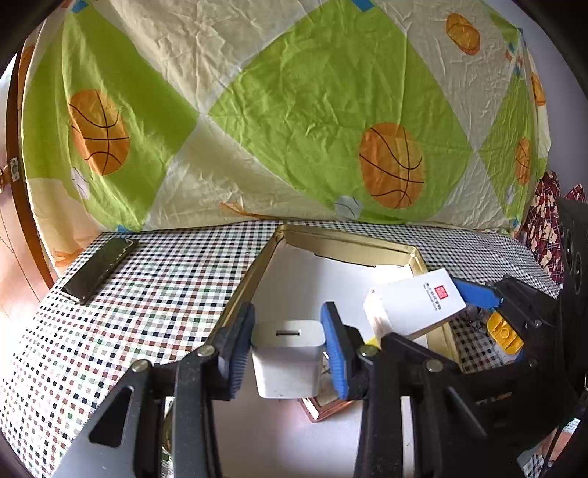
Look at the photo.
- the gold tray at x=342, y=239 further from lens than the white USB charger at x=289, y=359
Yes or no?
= Yes
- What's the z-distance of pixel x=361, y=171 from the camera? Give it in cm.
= 34.3
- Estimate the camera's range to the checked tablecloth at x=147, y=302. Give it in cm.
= 22.7
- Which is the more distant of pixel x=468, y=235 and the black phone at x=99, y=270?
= pixel x=468, y=235
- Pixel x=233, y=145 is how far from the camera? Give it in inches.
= 12.3
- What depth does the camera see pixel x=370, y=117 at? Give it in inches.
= 11.5
